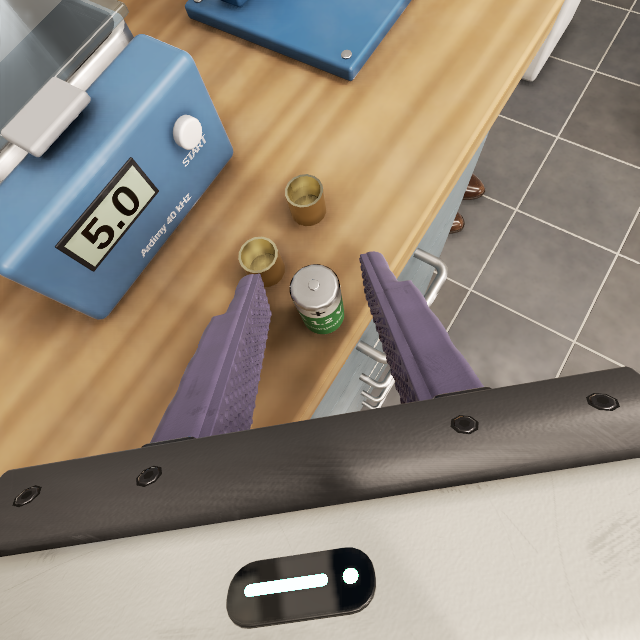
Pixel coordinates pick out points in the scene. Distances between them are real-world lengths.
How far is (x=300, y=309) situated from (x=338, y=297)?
0.066 feet

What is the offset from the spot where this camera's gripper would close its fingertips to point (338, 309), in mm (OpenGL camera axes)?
(13, -13, -5)

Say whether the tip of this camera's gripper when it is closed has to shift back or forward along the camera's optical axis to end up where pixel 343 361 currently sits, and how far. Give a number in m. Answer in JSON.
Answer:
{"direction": "forward", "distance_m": 0.050}

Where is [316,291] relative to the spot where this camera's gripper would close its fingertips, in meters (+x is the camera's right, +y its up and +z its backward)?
(0.001, -0.004, 0.010)

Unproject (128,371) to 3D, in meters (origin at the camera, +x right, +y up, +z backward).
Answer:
(-0.118, -0.032, -0.246)

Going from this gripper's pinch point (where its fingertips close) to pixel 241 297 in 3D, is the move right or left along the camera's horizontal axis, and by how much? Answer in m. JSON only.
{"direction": "left", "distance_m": 0.032}

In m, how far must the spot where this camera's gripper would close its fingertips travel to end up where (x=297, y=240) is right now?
0.064

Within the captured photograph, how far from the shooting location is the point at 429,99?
28.3cm

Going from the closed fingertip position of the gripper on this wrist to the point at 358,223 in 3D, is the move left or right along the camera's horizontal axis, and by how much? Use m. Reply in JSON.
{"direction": "right", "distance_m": 0.028}

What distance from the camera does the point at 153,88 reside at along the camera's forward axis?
206mm

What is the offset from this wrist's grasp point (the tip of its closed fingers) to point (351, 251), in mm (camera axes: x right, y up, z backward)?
(23, 25, -46)

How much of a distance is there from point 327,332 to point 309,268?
0.158ft

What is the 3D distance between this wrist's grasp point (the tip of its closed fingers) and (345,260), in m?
0.053

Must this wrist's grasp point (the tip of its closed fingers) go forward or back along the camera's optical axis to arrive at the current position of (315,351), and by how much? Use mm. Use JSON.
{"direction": "forward", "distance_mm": 30}

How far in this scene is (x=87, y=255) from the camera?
0.710 feet

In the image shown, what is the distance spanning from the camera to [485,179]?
4.093ft

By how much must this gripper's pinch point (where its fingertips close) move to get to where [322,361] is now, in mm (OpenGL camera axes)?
(5, -43, -27)

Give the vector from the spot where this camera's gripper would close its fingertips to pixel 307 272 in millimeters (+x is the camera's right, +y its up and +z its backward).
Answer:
(-3, 6, 6)

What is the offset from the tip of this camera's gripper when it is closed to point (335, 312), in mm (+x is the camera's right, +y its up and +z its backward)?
(11, -14, -4)

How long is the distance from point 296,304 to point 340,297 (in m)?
0.023
